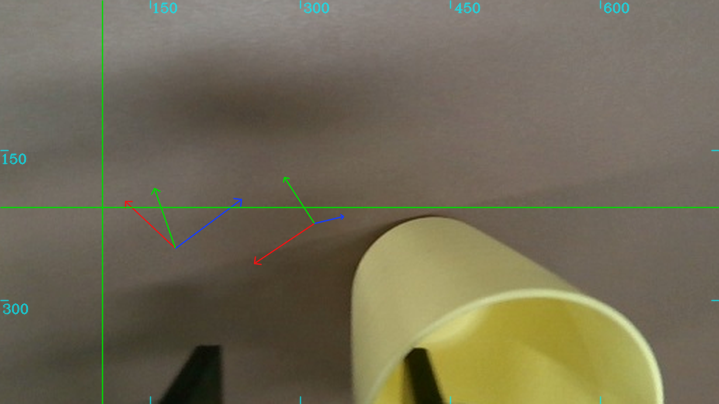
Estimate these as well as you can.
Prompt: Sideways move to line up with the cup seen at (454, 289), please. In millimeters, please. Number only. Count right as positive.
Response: +38

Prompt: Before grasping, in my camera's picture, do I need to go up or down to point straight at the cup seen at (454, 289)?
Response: up

